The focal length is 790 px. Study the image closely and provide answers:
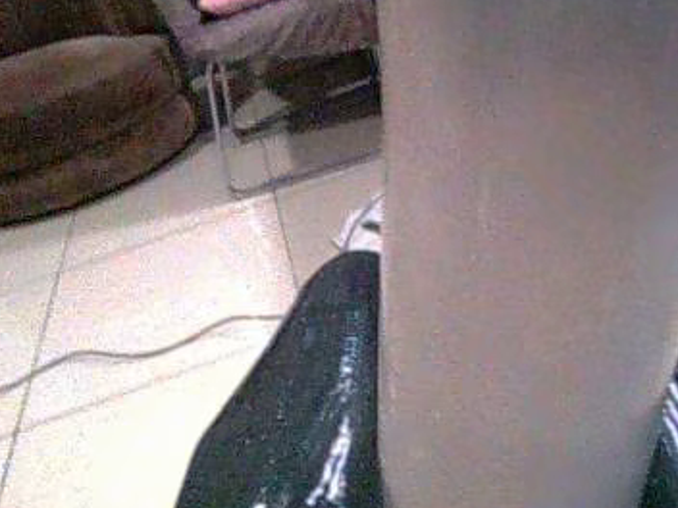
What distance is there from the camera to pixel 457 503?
58 millimetres

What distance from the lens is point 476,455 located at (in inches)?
2.20

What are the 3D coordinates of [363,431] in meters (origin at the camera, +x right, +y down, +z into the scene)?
(0.002, 0.014, 0.060)

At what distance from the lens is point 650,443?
0.191 feet

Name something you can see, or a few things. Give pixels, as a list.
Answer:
- thin broom handle [555, 133]

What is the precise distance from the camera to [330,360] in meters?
0.065

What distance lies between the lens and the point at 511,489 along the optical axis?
5.6 cm

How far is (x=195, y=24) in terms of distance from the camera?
1.625m

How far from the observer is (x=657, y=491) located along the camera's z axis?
5.9cm

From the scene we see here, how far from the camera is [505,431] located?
54 mm
